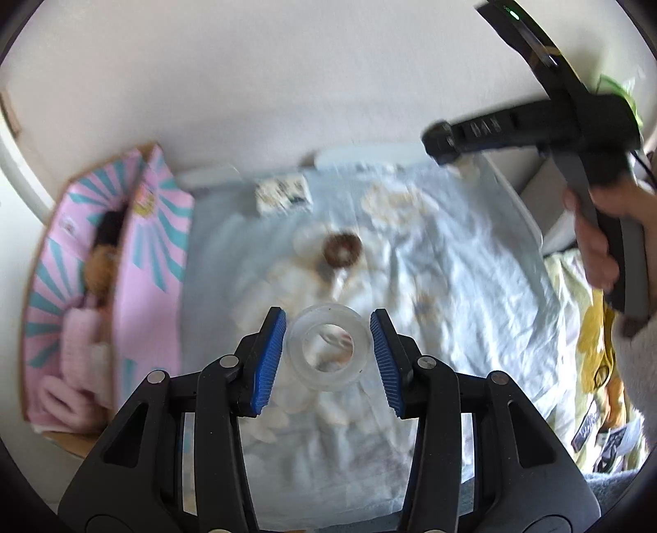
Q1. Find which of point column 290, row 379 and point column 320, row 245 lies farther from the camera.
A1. point column 320, row 245

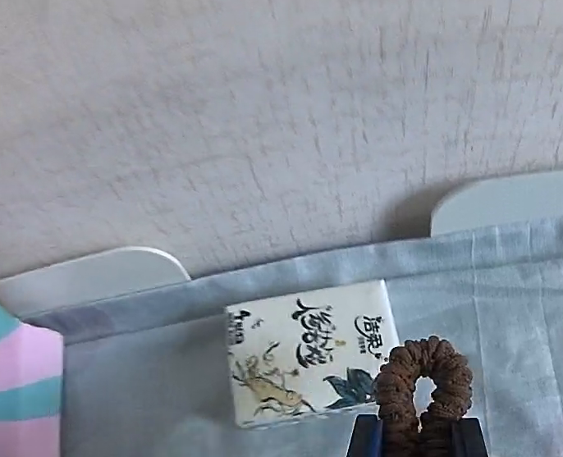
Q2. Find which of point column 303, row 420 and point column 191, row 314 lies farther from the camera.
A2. point column 191, row 314

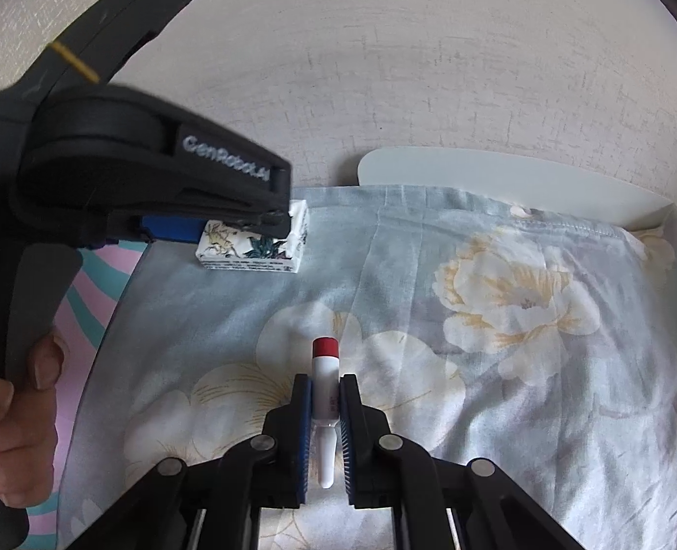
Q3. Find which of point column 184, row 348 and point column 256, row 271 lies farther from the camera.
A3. point column 256, row 271

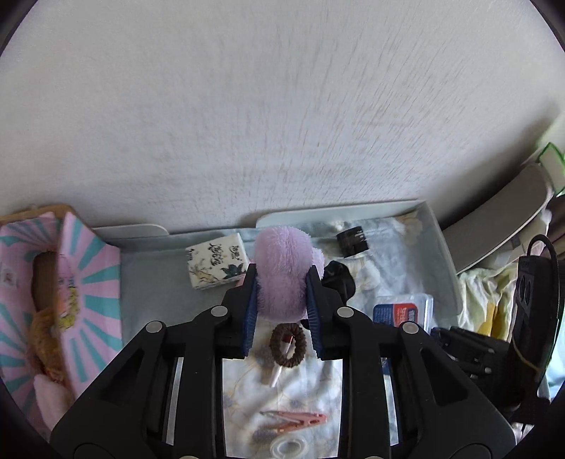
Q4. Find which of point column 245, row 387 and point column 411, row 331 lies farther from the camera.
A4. point column 245, row 387

